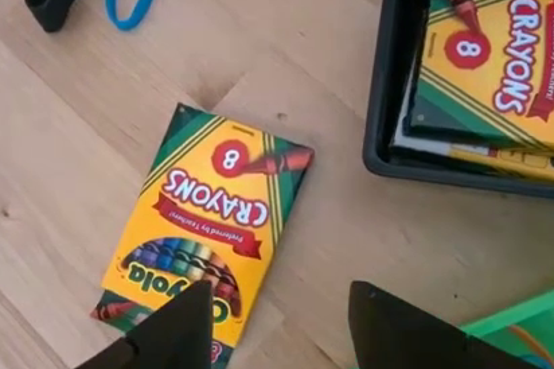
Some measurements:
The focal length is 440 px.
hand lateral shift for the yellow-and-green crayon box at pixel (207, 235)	Left by 2.8 centimetres.
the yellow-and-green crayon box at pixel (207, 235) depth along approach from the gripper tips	9.1 centimetres.
